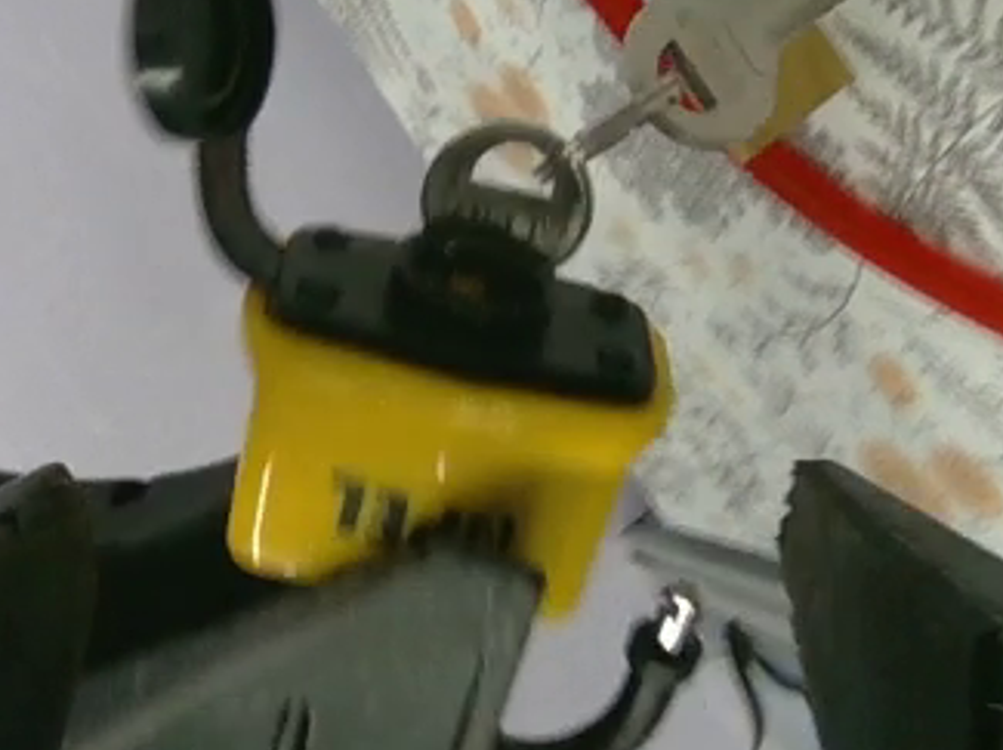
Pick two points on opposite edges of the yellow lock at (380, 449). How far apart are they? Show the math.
Real span ~ 4.1 cm
Endpoints: (249, 435), (620, 475)
Span in pixels = sqrt((620 - 249)**2 + (475 - 435)**2) = 373 px
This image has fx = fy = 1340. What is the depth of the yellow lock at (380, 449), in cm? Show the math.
Distance from the camera = focal length * real span / span in pixels = 1340 * 4.1 / 373 = 14.7 cm
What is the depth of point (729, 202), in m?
0.436
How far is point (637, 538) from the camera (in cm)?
77.9
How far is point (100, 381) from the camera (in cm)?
72.8
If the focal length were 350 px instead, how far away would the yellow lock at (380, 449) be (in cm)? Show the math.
Distance from the camera = focal length * real span / span in pixels = 350 * 4.1 / 373 = 3.8 cm
